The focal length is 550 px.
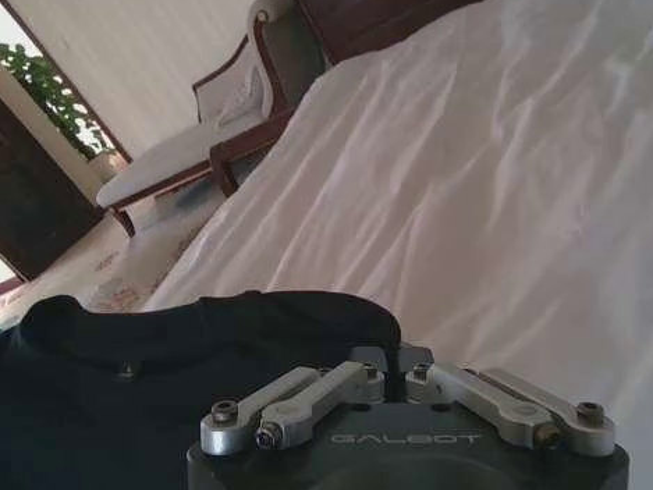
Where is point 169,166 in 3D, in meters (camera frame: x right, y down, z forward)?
(-0.984, -0.497, 3.479)

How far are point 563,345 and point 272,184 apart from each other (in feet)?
2.272

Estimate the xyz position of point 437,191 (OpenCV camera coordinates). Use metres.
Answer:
(0.133, -0.064, 0.640)

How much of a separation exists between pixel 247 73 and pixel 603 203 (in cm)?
305.5

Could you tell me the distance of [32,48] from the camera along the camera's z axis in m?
4.239

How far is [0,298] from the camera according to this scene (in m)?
4.397

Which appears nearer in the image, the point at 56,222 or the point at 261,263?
the point at 261,263

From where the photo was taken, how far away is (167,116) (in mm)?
4064

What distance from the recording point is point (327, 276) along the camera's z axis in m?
0.638

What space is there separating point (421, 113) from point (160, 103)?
138.64 inches

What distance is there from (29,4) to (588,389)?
14.778 feet

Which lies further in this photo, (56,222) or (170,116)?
(56,222)

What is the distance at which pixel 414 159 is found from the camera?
2.427 feet

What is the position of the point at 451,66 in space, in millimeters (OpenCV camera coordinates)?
(236, -337, 1001)

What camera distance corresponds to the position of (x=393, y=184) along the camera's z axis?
0.715 metres

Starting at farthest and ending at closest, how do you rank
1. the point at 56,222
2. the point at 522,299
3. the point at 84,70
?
the point at 56,222
the point at 84,70
the point at 522,299

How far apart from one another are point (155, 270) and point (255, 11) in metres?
1.454

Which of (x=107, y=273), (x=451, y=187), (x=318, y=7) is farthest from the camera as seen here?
(x=107, y=273)

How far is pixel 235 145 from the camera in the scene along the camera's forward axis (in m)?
1.812

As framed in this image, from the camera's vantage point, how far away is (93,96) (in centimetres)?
413.7

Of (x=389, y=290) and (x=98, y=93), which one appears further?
(x=98, y=93)

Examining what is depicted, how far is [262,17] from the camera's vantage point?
2726 mm

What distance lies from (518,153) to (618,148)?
11.7cm
